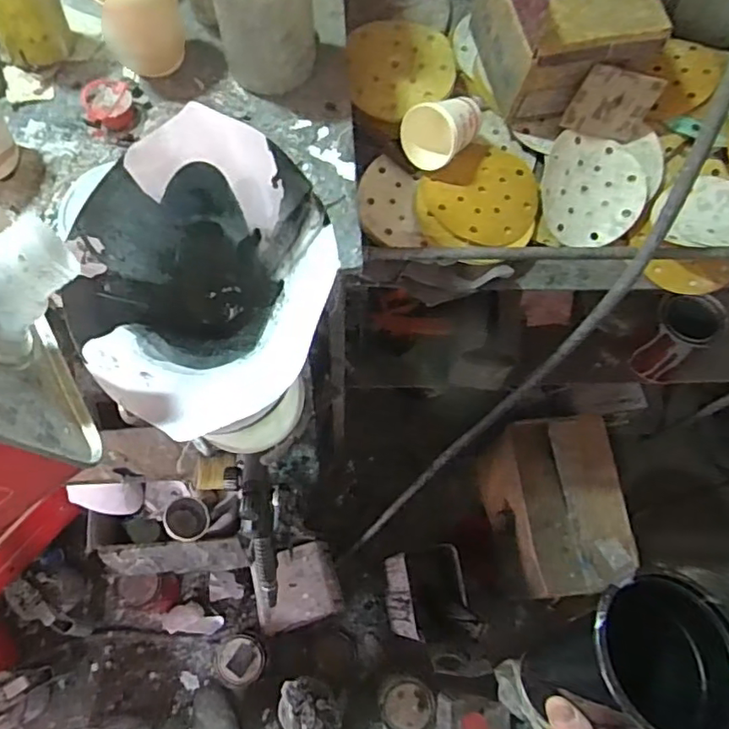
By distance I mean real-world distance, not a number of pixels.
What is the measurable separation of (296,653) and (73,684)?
0.474 meters

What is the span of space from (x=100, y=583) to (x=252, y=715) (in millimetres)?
440

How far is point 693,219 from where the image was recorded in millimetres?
781

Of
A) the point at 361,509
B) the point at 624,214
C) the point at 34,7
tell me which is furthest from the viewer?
the point at 361,509

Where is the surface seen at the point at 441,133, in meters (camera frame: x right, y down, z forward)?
(0.084, -0.256, 0.696)

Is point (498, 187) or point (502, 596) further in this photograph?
point (502, 596)

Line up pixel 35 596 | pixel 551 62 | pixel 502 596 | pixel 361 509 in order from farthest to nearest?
pixel 361 509, pixel 502 596, pixel 35 596, pixel 551 62

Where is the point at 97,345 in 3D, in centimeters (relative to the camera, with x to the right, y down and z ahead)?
(-11.8, -0.8, 25.6)

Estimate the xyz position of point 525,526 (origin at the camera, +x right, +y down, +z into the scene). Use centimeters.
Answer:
(29.5, 30.2, 110.0)

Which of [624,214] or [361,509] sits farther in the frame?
[361,509]

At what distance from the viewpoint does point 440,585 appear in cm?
111.0

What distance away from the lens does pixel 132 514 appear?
961 millimetres

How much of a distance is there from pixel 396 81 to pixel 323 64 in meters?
0.211

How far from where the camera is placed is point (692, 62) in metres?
0.809

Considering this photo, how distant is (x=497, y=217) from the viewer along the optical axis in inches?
28.87

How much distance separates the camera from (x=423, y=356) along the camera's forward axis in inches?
40.11

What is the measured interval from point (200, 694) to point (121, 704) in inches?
6.53

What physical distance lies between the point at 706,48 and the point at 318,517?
3.526 ft

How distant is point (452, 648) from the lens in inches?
40.82

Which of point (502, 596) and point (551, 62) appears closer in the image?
point (551, 62)

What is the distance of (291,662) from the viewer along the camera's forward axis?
123.1 cm

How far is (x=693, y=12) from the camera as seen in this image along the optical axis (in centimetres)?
77.3

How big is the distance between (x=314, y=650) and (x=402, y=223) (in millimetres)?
950
